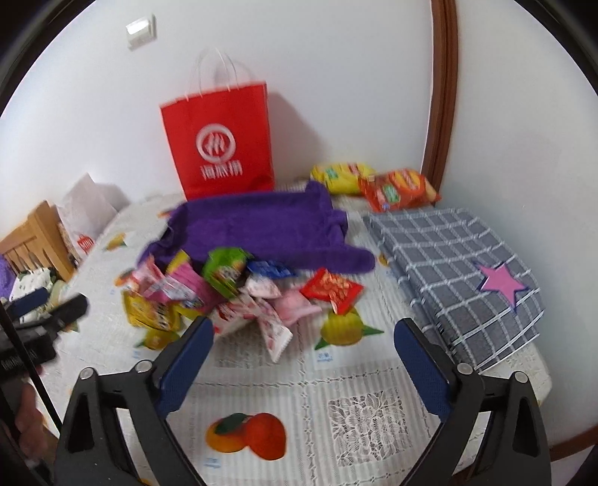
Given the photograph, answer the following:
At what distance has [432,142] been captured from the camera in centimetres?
55.1

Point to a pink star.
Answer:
[503, 285]

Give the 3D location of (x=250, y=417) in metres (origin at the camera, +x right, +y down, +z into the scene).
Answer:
(-0.054, 0.165, 0.186)

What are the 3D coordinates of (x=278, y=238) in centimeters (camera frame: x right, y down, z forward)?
(-4.4, -2.9, 40.7)

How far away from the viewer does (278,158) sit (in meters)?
0.588

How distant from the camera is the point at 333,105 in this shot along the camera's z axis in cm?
49.9

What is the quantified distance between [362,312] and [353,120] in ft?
1.644

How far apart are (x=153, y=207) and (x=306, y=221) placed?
0.451m

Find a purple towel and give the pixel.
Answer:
[262,228]

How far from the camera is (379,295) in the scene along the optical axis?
30.7cm

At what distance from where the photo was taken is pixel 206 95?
1.141ft

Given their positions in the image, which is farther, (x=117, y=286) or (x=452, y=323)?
(x=117, y=286)

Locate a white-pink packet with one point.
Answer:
[275, 333]

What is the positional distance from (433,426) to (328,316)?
0.191m

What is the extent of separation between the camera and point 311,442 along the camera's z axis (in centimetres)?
16.7

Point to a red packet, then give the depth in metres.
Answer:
(333, 290), 0.294 metres

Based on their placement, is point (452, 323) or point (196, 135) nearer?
point (452, 323)

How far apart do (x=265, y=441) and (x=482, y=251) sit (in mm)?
444

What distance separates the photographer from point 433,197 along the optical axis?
48.0cm

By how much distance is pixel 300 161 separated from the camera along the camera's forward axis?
602mm

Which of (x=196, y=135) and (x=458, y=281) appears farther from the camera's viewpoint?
(x=196, y=135)

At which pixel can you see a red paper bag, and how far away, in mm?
[221, 142], 426 mm
